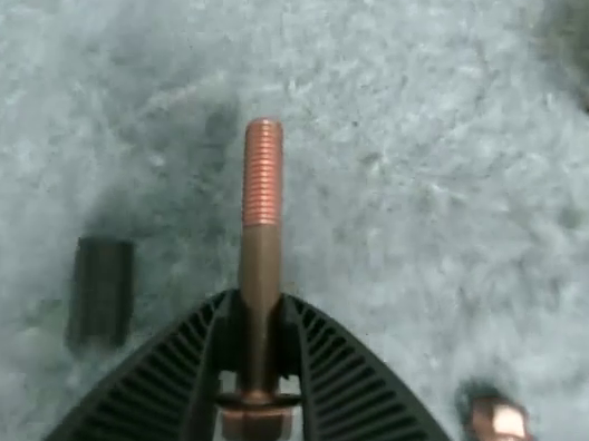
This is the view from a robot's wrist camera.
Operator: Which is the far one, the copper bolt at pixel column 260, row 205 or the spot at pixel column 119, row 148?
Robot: the spot at pixel column 119, row 148
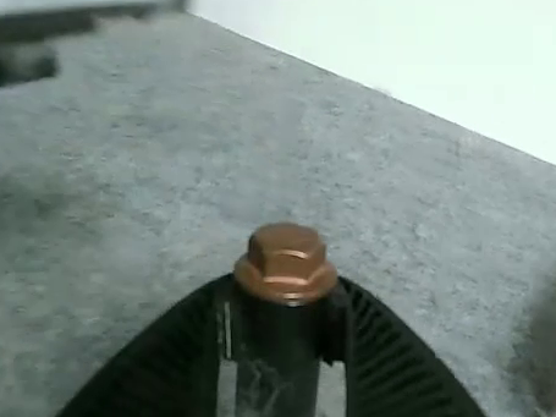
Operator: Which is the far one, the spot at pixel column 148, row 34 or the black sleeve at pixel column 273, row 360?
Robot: the spot at pixel column 148, row 34
